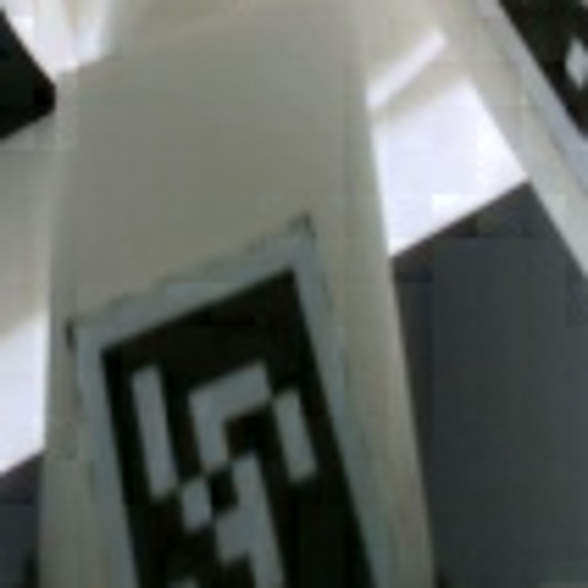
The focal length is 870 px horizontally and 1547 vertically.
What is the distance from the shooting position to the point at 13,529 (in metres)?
0.22

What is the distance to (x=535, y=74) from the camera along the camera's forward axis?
4.29 inches

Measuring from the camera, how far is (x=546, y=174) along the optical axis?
0.11 m

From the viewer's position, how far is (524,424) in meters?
0.27

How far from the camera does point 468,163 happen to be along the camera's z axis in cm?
16.5

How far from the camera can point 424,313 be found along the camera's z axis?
23.2 cm

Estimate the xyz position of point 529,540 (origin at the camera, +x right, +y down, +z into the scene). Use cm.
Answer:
(7.4, 4.4, 29.7)

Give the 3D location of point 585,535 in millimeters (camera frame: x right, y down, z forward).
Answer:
(93, 43, 305)

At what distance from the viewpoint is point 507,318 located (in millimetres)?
243

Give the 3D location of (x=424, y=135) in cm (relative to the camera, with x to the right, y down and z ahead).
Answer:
(2.3, -1.6, 15.9)

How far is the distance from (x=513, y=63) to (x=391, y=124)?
4.8cm

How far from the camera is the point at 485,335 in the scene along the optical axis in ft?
0.80

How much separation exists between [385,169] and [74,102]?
8.4 cm

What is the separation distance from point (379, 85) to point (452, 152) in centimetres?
2.0

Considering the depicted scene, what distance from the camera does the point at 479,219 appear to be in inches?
8.75

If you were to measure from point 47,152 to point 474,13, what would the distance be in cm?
8.7
